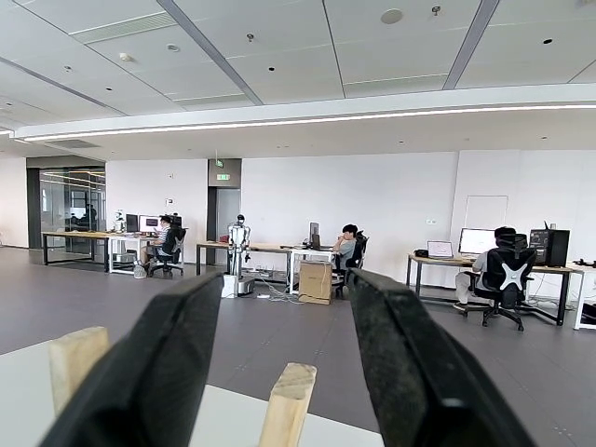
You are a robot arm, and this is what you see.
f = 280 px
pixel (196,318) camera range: 7.5cm
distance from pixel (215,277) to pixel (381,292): 5.1cm
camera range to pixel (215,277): 9.1cm
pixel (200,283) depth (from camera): 8.1cm
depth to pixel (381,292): 7.3cm
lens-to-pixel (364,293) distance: 8.3cm
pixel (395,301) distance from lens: 7.0cm
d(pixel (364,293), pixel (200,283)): 4.8cm
